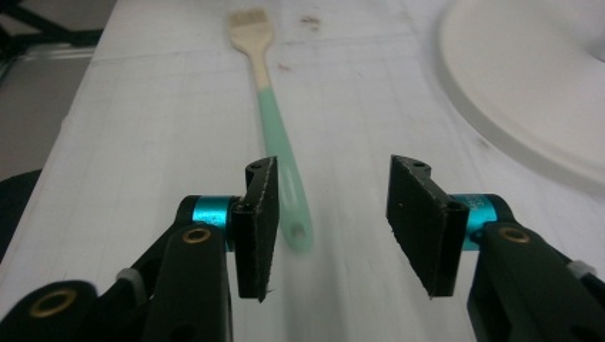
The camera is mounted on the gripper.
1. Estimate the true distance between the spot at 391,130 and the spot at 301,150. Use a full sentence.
As the crow flies, the spot at 391,130 to the spot at 301,150 is 0.055 meters.
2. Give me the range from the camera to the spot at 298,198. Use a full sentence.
The spot at 298,198 lies at roughly 0.163 meters from the camera.
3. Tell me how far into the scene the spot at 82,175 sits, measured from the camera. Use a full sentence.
The spot at 82,175 sits 0.177 meters from the camera.
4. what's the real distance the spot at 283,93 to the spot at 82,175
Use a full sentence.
The distance of the spot at 283,93 from the spot at 82,175 is about 0.129 meters.
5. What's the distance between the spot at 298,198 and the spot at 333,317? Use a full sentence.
The segment joining the spot at 298,198 and the spot at 333,317 has a length of 0.059 meters.
